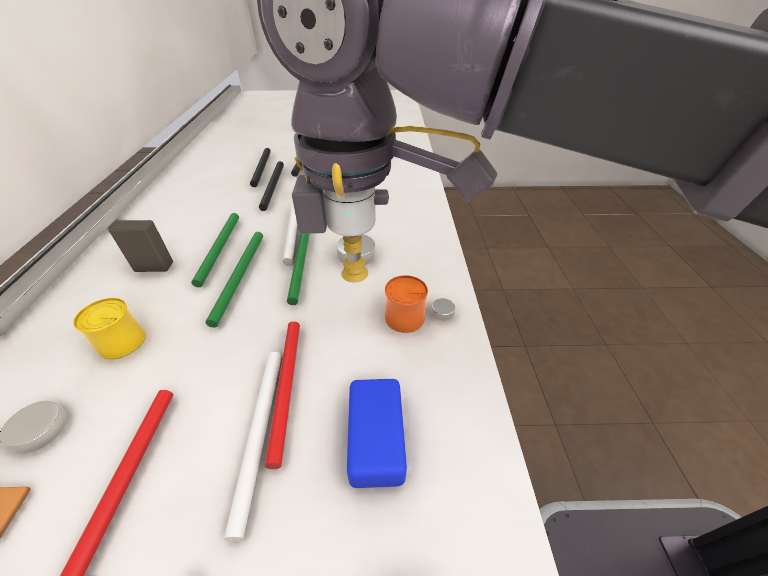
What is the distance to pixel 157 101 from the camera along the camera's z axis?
111.9 cm

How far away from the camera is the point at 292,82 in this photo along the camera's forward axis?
7.151 feet

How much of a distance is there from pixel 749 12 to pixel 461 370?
2.94 metres

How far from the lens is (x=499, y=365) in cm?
150.6

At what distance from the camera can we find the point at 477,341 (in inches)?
20.48

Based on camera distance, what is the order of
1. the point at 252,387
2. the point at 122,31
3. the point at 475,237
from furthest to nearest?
the point at 475,237 → the point at 122,31 → the point at 252,387

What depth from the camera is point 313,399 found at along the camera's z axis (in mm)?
452

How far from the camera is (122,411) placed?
1.444 ft

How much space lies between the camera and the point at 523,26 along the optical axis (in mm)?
152

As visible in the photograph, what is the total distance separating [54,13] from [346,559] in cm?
115.0

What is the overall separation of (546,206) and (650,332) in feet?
3.69

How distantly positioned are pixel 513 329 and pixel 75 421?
5.101ft

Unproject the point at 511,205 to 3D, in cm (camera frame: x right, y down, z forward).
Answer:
(87.5, -56.6, 247.0)

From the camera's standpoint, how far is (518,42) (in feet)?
0.51

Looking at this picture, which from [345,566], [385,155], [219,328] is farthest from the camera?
[219,328]

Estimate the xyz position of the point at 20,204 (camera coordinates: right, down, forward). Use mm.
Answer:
(-693, -159, 686)

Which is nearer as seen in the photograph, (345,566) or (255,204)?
(345,566)

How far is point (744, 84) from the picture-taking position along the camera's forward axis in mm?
150

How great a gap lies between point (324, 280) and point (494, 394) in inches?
12.85

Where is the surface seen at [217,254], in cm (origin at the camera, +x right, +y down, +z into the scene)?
(-30.3, -6.1, 65.5)

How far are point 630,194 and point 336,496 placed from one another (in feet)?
9.84

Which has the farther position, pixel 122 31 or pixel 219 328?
pixel 122 31

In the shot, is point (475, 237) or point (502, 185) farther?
point (502, 185)
